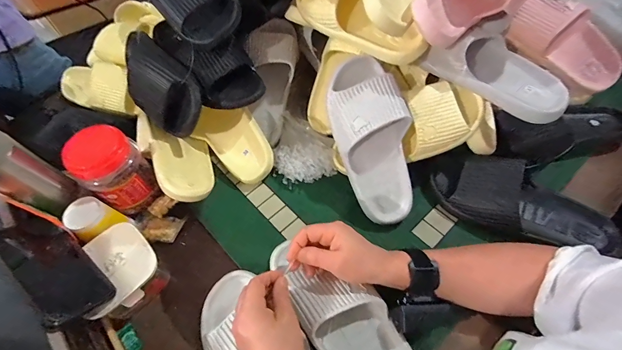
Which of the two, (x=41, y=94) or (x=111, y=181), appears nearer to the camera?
(x=111, y=181)

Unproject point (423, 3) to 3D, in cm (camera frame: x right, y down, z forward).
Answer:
(14.4, -21.9, 41.0)

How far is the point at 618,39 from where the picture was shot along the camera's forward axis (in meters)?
0.676

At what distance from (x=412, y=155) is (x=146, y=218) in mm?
442

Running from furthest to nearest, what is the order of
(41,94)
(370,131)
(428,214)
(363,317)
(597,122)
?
(41,94), (597,122), (428,214), (370,131), (363,317)

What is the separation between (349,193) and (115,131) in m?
0.376

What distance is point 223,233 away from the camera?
51.3 centimetres

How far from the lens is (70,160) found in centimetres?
43.9

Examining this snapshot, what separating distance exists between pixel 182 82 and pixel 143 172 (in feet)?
0.605

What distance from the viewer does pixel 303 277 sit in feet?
1.373

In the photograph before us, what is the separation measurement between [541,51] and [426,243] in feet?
1.347

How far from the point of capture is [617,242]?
0.453m

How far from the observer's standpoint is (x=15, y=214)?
423 millimetres

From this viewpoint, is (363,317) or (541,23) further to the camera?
(541,23)

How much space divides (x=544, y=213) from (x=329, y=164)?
13.11 inches

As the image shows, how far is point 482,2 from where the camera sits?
20.67 inches

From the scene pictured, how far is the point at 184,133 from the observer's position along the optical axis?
512 millimetres

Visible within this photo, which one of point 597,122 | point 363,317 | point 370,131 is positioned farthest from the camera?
point 597,122

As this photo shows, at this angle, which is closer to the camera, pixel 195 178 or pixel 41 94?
pixel 195 178

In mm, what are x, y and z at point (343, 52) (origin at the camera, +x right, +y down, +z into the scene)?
(53, -202, 527)

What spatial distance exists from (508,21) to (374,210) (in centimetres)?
40.8

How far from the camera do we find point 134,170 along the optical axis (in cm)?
49.2

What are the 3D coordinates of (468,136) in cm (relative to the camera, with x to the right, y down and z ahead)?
(24.4, -6.0, 49.6)
